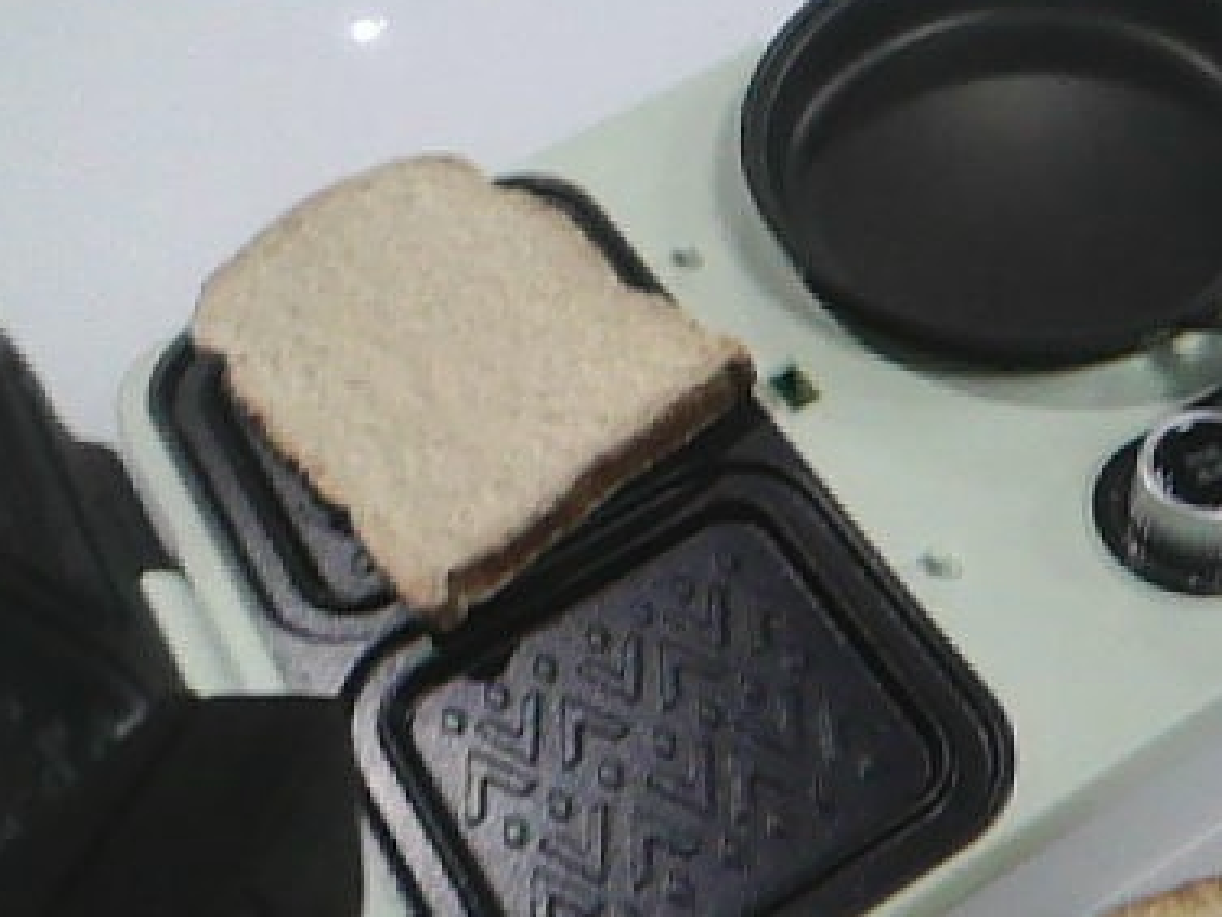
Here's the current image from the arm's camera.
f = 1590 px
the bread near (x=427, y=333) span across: 9.8 cm
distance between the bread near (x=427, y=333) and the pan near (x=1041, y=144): 18.5 cm
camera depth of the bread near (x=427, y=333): 42.2 cm
